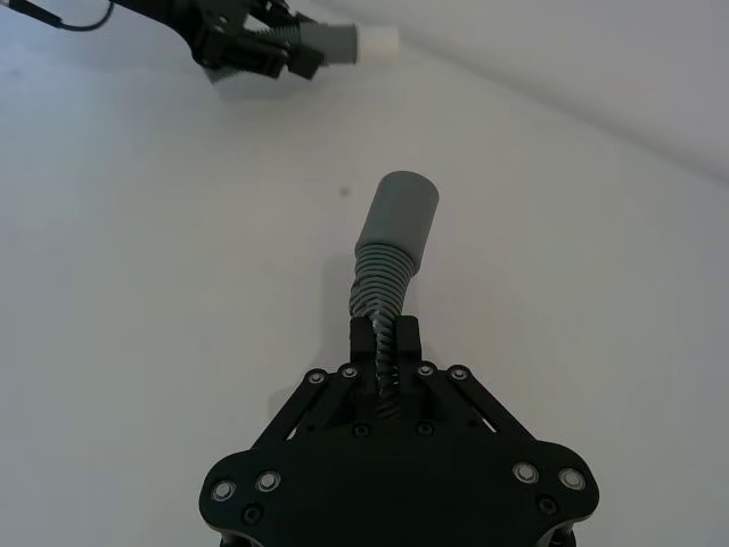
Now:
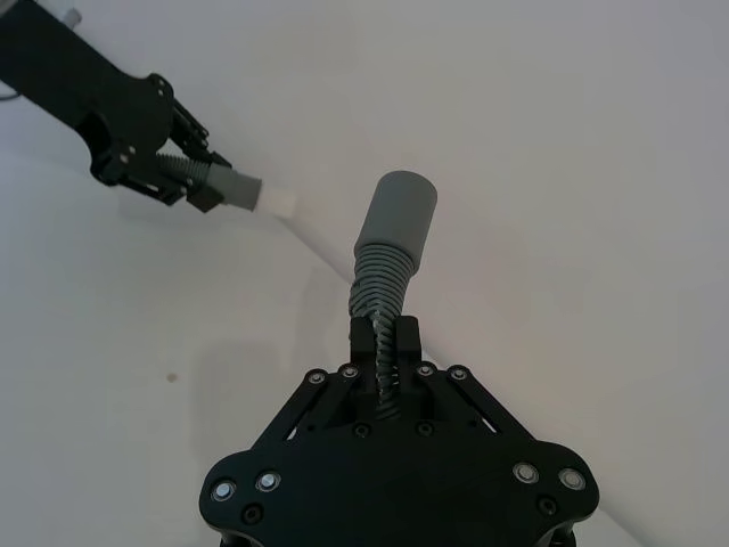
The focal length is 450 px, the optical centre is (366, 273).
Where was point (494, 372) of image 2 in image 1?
[678, 119]
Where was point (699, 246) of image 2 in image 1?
out of view
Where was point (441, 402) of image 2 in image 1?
on the gripper
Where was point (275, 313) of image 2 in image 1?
[414, 124]
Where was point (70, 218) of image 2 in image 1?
[196, 87]
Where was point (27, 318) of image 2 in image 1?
[198, 176]
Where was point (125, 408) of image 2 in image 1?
[309, 230]
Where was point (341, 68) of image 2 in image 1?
out of view
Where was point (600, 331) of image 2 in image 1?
out of view
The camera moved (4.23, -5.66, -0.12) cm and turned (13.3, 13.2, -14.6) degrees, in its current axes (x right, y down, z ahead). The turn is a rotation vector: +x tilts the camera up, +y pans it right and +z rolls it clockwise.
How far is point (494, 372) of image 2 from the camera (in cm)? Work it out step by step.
Match in image 1: (678, 119)
Lens distortion: small
With the camera's turn undone = (678, 119) rotated by (-13.3, -13.2, 14.6) degrees = (549, 298)
Shift in y = 298 - 372 = -74 px
Pixels from centre = 298 - 273 = 25 px
Depth = (focal length * move down - pixels from centre * move ahead) / shift = (450 * (-5.66) - 25 * (-0.12)) / (-74) = (-2547 - (-3)) / (-74) = -2544 / (-74) = 34.4 cm
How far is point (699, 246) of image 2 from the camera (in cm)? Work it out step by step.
Match in image 1: out of view, so can't triangulate
Depth by eye: about 22.0 cm
